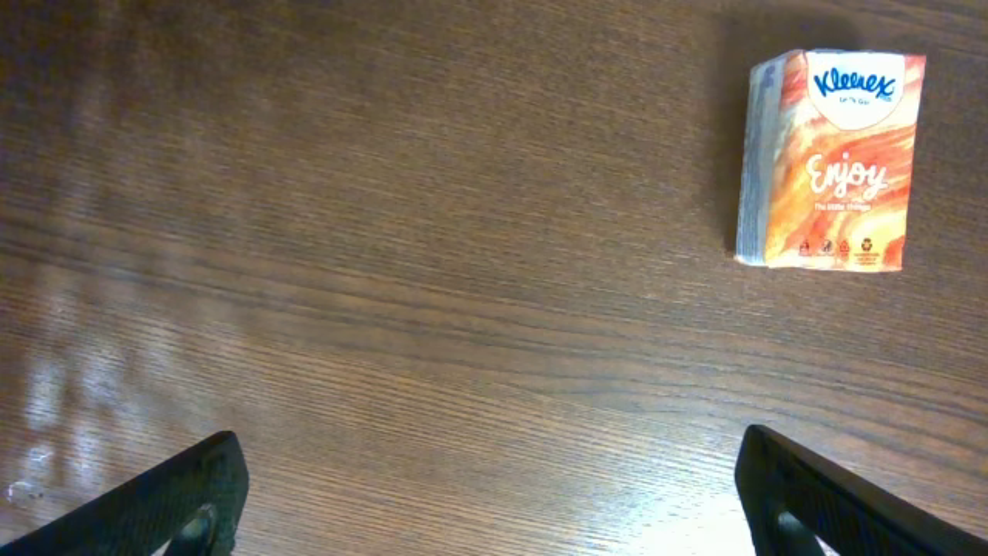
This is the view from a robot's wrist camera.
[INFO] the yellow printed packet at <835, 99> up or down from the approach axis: Up
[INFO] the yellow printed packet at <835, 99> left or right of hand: Right
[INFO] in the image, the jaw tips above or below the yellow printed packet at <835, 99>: Below
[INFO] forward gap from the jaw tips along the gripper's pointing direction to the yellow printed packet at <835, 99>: 11 centimetres
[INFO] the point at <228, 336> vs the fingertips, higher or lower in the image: Higher
